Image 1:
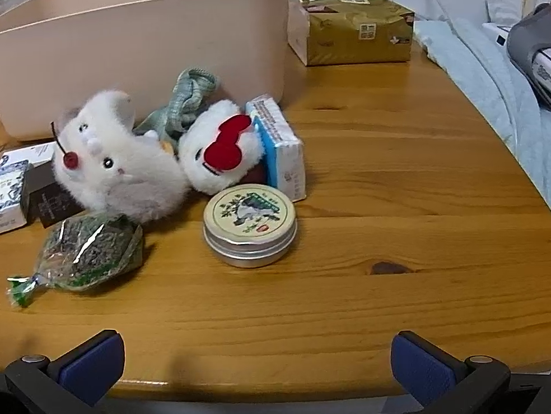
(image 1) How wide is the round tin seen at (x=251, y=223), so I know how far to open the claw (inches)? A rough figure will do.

2

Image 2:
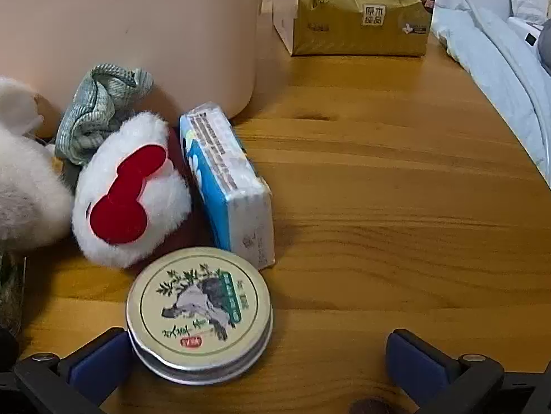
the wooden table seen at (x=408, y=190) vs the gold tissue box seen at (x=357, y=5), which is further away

gold tissue box

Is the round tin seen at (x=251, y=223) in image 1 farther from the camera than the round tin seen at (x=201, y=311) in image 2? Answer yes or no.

Yes

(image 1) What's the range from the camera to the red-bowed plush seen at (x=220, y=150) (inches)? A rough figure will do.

9

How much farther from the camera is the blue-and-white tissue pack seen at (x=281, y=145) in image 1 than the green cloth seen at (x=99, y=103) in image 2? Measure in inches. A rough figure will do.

3

